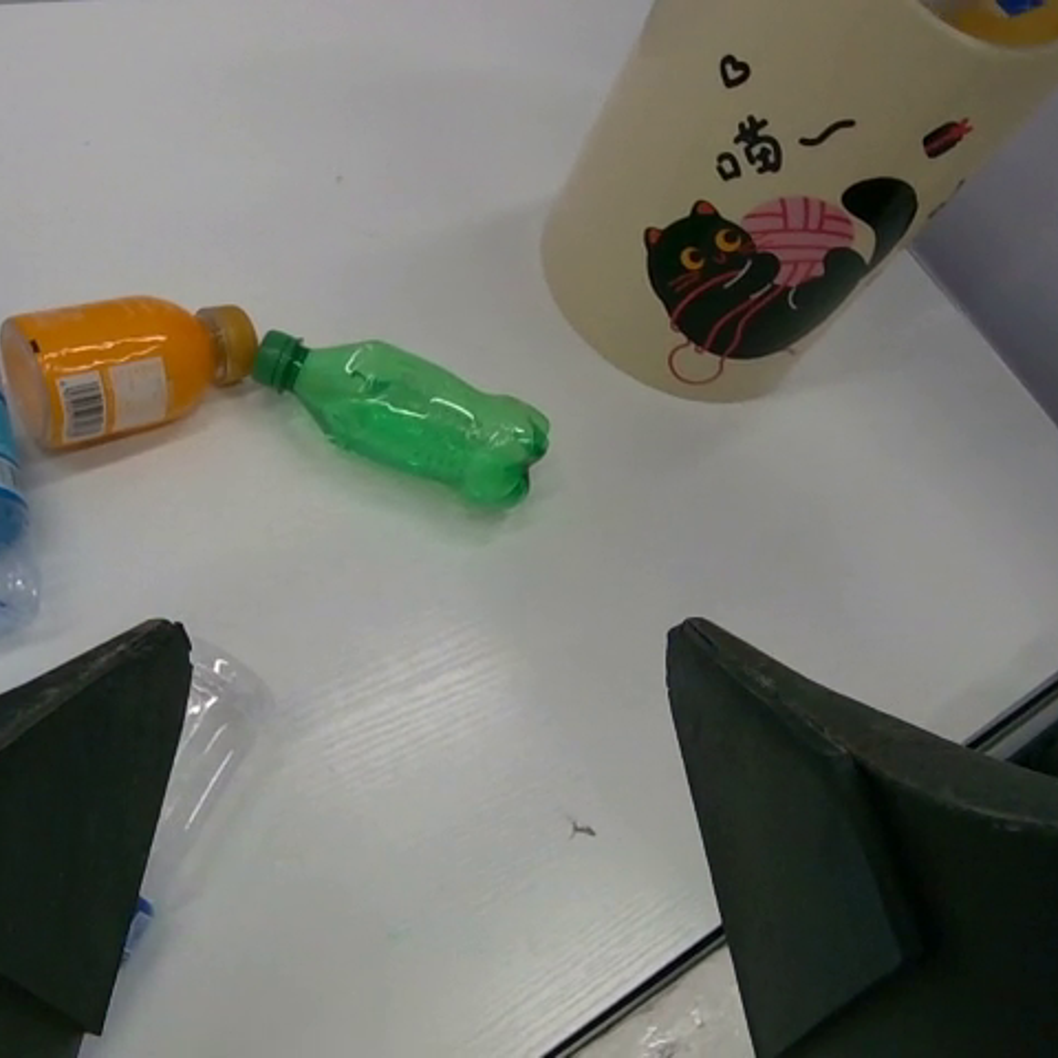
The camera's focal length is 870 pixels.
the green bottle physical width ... 5.9 cm
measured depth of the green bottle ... 44.7 cm
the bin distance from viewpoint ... 43.8 cm
